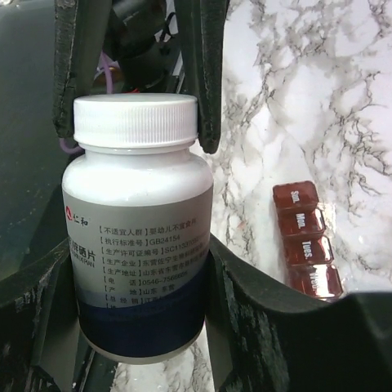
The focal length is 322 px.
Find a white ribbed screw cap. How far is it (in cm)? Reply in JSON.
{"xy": [134, 121], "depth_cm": 8.5}
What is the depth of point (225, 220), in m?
0.347
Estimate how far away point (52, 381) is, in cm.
9.4
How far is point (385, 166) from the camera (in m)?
0.324
